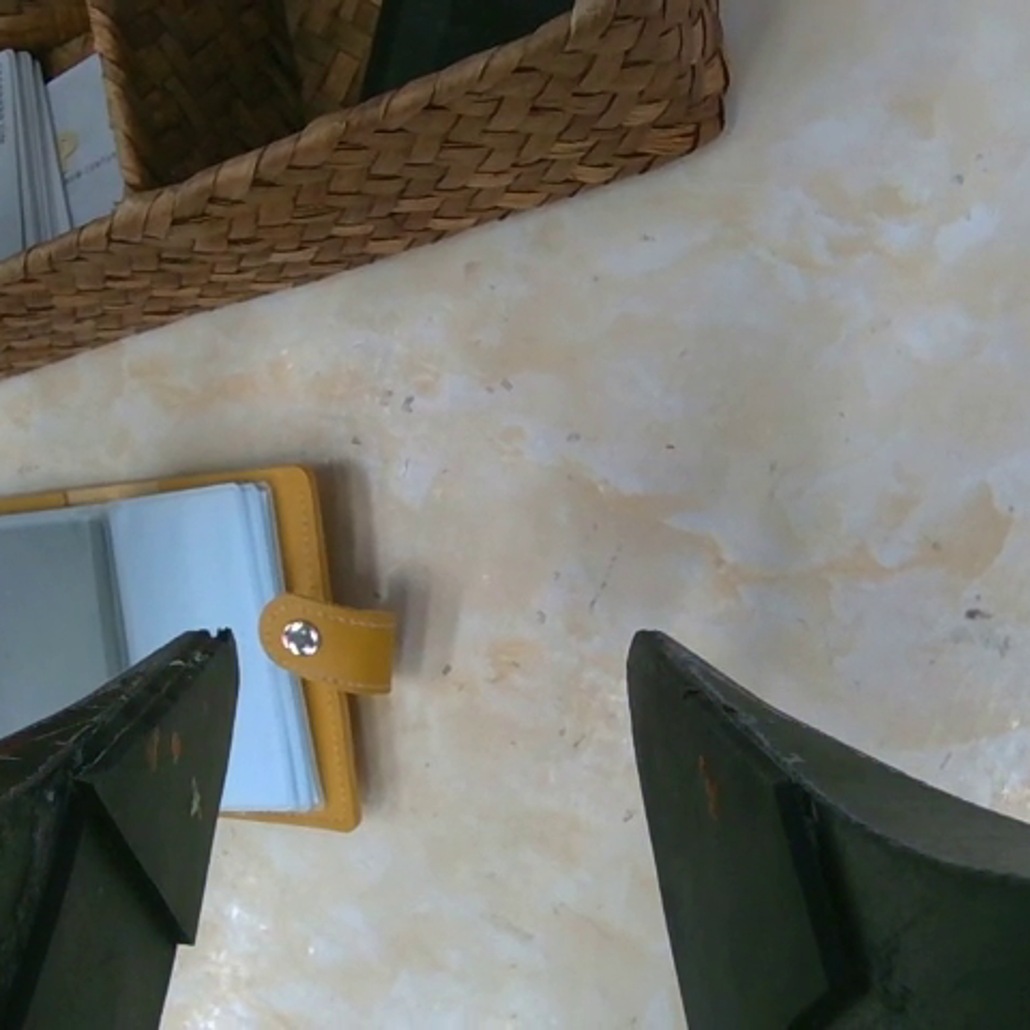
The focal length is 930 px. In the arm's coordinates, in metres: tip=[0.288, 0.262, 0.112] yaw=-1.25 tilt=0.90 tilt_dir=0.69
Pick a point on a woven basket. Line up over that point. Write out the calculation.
Woven basket: pixel (275, 202)
Spot straight below the gripper: (585, 587)
Offset right in the image ≈ -0.049 m
Offset up in the image ≈ 0.084 m
Image right, in the arm's axes = (cos(yaw), sin(yaw)) = (cos(-1.25), sin(-1.25)) = (0.315, -0.949)
Image up, in the arm's axes = (-sin(yaw), cos(yaw)) = (0.949, 0.315)
Move = offset right * image right + offset up * image up = -0.049 * (0.315, -0.949) + 0.084 * (0.949, 0.315) = (0.064, 0.073) m
New position = tip + move = (0.288, 0.262) + (0.064, 0.073) = (0.352, 0.335) m
Distance to move = sqrt(0.064^2 + 0.073^2) = 0.097 m
Lined up before moving (within 0.02 m)? 0.097 >= 0.02, so no
